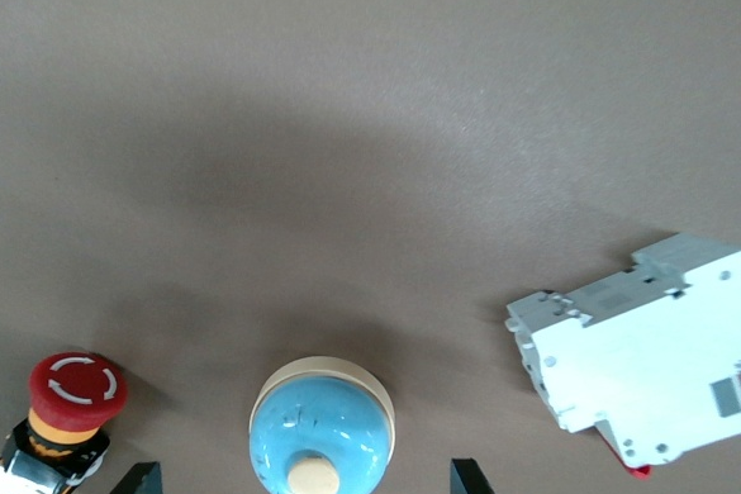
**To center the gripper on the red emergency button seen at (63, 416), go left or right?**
left

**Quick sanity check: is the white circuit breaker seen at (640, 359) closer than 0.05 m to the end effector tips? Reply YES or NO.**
NO

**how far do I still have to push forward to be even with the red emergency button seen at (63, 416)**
about 0.029 m

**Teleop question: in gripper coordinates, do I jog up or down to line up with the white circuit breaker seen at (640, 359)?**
up

